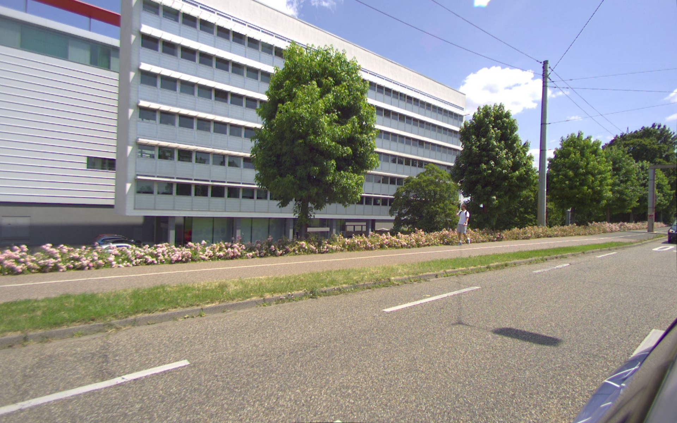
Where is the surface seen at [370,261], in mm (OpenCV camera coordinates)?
(1052, 1505, 10103)

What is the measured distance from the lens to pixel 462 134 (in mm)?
21049

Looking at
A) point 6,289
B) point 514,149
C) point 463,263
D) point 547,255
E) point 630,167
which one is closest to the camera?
point 6,289

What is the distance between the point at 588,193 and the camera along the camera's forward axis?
1028 inches

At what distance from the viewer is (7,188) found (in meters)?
40.1

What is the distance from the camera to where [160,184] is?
1378 inches

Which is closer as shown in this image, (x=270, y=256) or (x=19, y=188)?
(x=270, y=256)

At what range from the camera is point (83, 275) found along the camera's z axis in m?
7.59

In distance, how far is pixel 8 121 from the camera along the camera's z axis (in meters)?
40.1

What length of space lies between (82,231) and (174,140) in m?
20.7

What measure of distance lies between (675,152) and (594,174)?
43045mm

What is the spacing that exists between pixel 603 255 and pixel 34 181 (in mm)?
54085

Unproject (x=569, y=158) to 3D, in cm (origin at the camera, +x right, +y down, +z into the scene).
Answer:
(1798, -359, 2668)

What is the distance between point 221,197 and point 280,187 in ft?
95.7

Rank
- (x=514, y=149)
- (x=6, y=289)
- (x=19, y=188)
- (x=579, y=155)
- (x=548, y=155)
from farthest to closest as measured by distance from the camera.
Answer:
(x=19, y=188), (x=579, y=155), (x=548, y=155), (x=514, y=149), (x=6, y=289)

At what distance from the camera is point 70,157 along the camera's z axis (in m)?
43.7

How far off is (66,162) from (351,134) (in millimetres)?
45910

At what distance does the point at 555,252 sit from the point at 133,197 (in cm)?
3421

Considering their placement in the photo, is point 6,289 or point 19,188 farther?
point 19,188

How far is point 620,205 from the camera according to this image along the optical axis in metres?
33.7

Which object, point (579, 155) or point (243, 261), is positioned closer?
point (243, 261)

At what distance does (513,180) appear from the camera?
18576mm

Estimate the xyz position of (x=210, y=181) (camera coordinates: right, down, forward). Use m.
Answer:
(-13.39, -2.77, 37.98)
